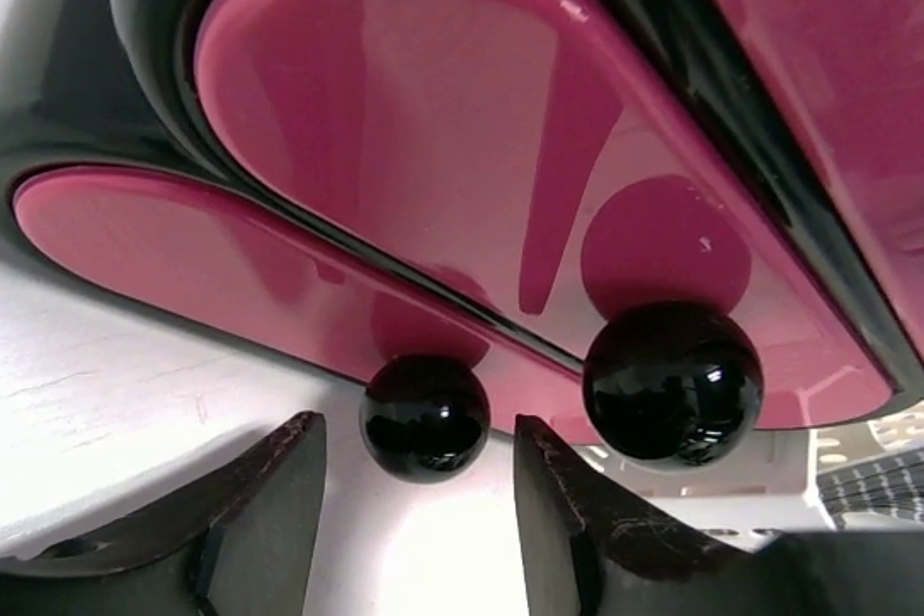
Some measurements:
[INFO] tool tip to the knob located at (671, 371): 61mm
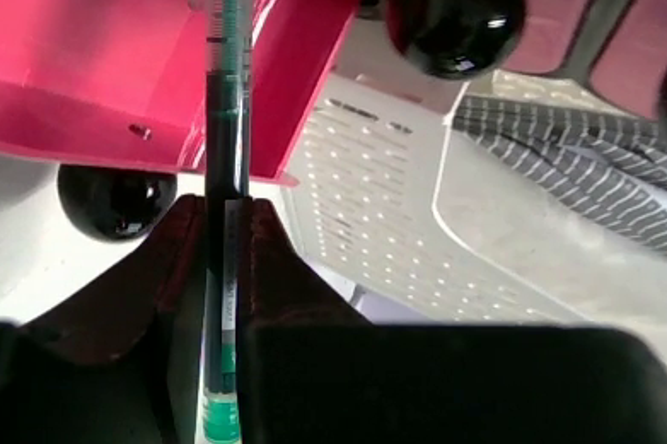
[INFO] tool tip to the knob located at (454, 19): 64mm
